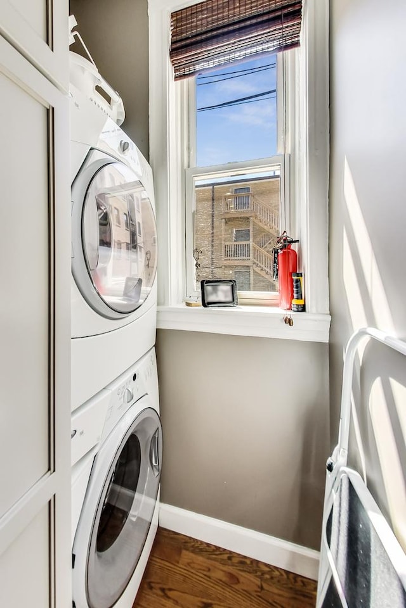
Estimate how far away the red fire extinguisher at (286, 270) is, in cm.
121.1
